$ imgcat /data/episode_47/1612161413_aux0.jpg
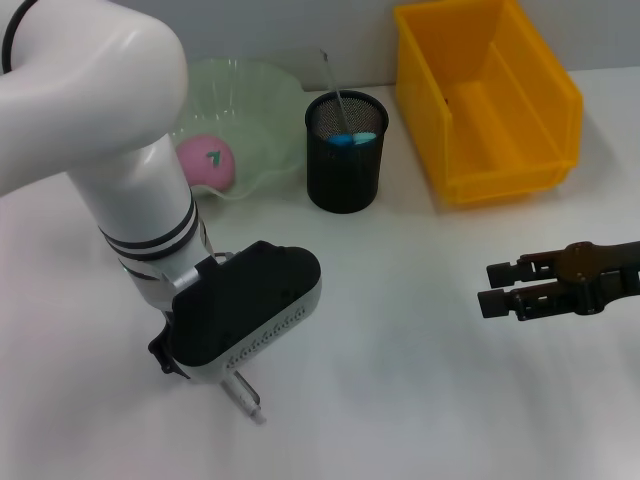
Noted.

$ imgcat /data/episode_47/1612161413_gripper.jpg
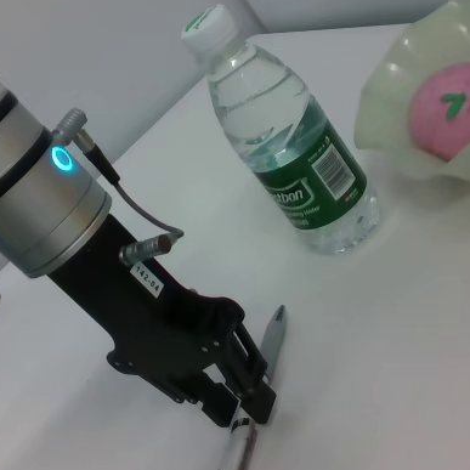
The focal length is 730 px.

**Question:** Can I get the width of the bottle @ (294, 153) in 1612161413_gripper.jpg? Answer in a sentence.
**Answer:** In reality, the bottle @ (294, 153) in 1612161413_gripper.jpg is 5.8 centimeters wide.

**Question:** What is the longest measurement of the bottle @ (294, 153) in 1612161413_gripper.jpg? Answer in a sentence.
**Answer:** The length of the bottle @ (294, 153) in 1612161413_gripper.jpg is about 18.1 centimeters.

